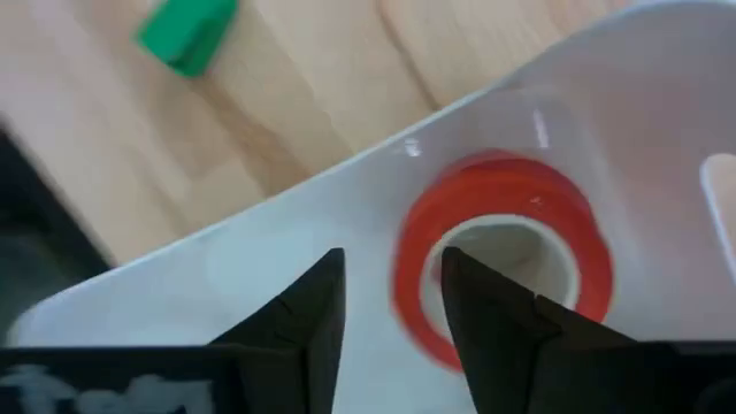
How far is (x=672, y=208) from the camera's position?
5.67 inches

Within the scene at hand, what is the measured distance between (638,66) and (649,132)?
25mm

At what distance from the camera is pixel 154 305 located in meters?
0.202

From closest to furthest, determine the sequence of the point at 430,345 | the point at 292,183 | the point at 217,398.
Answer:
the point at 217,398 < the point at 430,345 < the point at 292,183

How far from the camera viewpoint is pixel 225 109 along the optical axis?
0.166 meters

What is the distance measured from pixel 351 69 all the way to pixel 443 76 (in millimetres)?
37

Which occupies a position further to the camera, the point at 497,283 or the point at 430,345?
the point at 430,345

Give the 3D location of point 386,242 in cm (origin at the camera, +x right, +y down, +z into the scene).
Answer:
(0.9, 1.7, 16.8)

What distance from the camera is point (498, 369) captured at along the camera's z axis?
0.078 meters

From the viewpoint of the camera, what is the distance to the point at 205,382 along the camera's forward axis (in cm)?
3.6

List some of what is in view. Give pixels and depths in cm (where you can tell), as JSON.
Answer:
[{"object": "red tape", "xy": [499, 259]}, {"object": "white bin", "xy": [288, 219], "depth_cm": 17.3}]

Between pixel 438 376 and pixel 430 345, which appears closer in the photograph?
pixel 430 345

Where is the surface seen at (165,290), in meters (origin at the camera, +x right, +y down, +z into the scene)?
(-0.107, 0.045, 0.198)

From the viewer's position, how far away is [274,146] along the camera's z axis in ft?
0.546

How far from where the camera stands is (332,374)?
0.085 m

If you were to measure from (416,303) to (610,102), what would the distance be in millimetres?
105

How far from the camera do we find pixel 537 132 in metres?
0.146

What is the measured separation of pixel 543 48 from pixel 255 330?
0.452 ft
